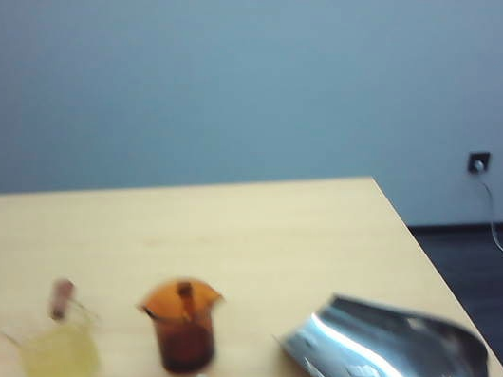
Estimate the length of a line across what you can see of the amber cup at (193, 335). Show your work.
Actual span ≈ 8.0 cm
Edges: (171, 280), (206, 366)
Span in the image = √((206 − 171)² + (366 − 280)²) = 93 px
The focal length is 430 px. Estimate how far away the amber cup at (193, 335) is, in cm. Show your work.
Distance = focal length × actual span ÷ span in the image = 430 × 8.0 ÷ 93 = 37.0 cm
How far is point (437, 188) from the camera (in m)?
2.018
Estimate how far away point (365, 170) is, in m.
1.972
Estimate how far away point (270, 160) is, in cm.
194.0
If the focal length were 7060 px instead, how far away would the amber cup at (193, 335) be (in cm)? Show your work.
Distance = focal length × actual span ÷ span in the image = 7060 × 8.0 ÷ 93 = 607.3 cm
